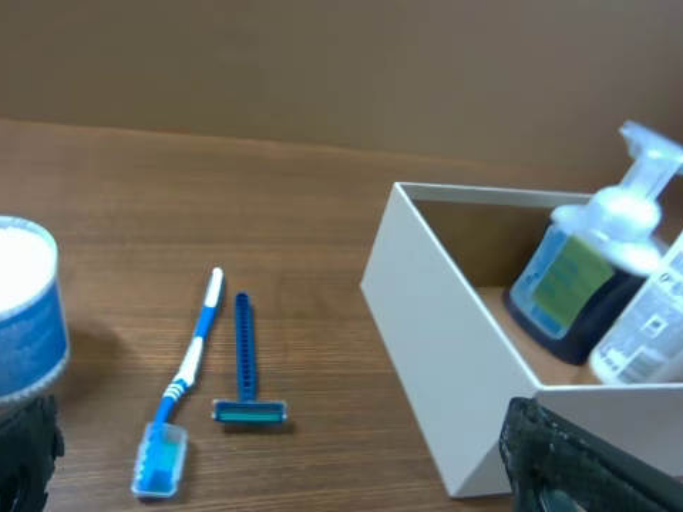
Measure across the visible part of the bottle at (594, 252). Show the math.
True span ≈ 16.5 cm
Edge pixels: (530, 334), (679, 145)
Apparent span = √((679 - 530)² + (334 - 145)²) = 241 px
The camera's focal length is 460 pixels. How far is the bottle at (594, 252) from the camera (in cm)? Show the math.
Depth = focal length × true span / apparent span = 460 × 16.5 / 241 = 31.5 cm
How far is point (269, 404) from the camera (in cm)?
27.7
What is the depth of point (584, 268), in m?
0.33
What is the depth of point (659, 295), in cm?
28.1
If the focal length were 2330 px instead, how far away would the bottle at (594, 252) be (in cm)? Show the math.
Depth = focal length × true span / apparent span = 2330 × 16.5 / 241 = 159.5 cm
